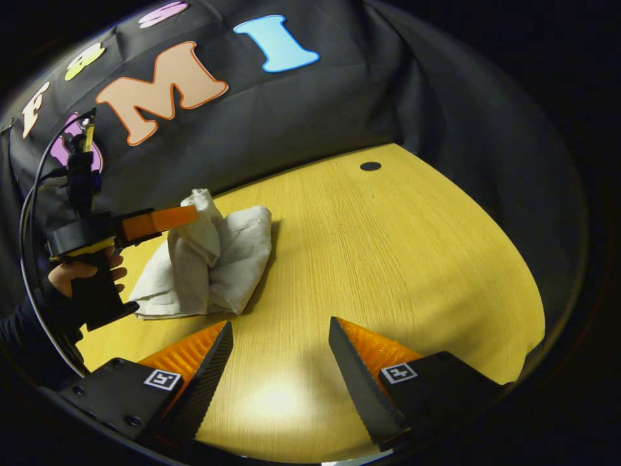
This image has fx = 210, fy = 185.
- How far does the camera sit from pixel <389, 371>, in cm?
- 7.0 centimetres.
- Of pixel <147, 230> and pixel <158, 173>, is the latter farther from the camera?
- Yes.
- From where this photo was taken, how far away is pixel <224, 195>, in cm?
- 63.7 centimetres.
